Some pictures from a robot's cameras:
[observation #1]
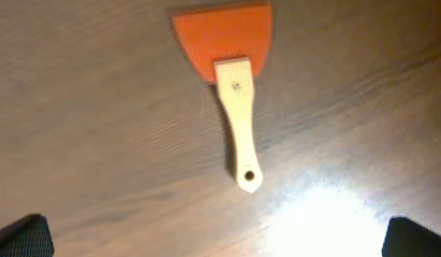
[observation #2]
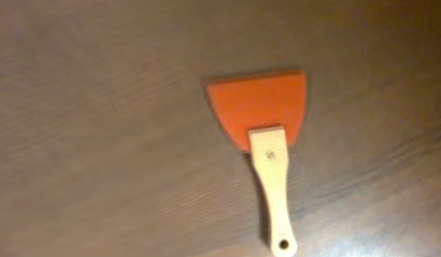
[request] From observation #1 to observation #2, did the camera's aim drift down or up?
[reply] Up
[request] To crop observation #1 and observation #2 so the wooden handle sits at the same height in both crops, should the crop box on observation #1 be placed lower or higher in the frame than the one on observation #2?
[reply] Higher
